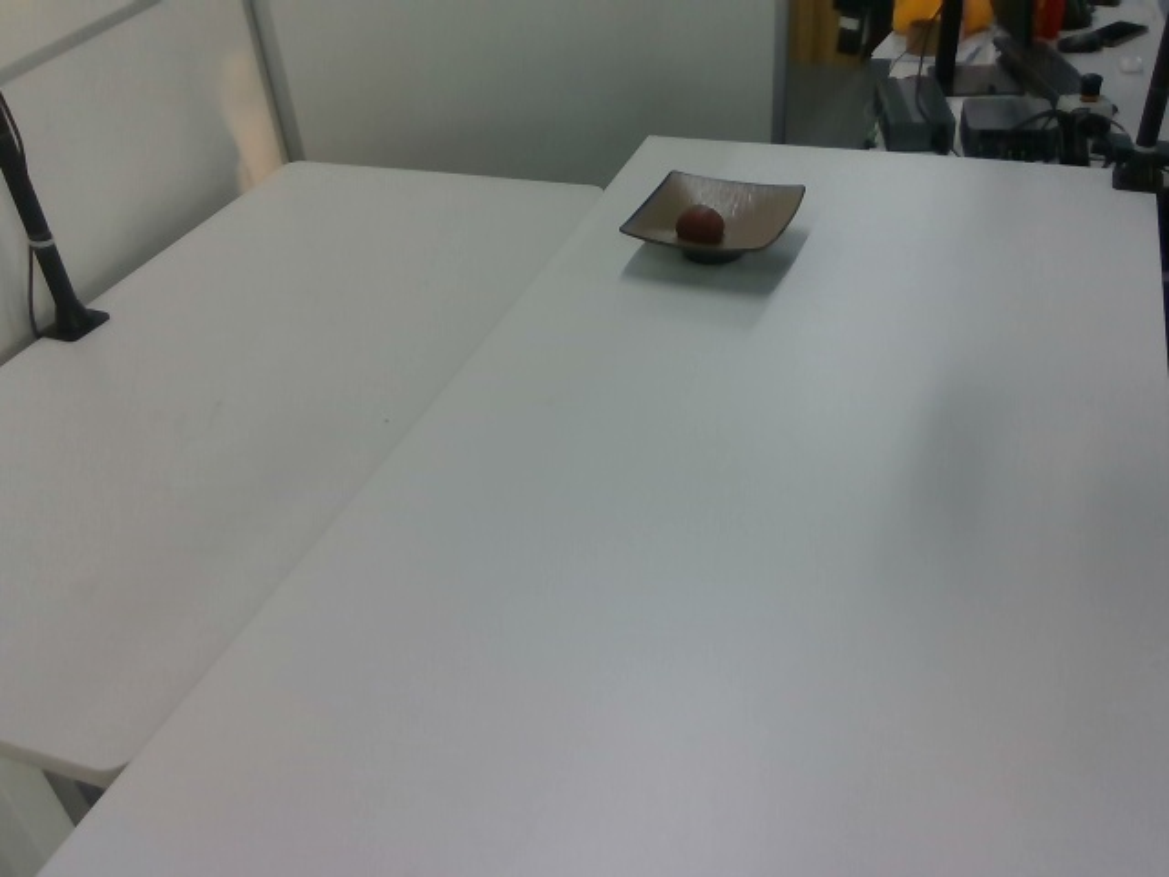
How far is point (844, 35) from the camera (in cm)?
104.5
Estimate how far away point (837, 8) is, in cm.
101.6
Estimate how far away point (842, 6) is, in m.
1.013
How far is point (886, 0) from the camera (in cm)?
110.6
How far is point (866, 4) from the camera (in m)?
1.022
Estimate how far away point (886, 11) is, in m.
1.112
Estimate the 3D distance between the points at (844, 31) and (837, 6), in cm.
3.3
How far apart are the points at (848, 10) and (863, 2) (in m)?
0.014
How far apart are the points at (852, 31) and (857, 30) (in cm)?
0.5
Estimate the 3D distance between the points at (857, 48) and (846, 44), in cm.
1.1
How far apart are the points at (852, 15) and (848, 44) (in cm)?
3.2
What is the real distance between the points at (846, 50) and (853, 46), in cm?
0.8
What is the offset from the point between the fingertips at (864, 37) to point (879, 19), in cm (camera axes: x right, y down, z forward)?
2.1, -2.8, 2.6
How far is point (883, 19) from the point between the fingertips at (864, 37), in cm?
4.4
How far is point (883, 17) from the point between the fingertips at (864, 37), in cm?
4.4
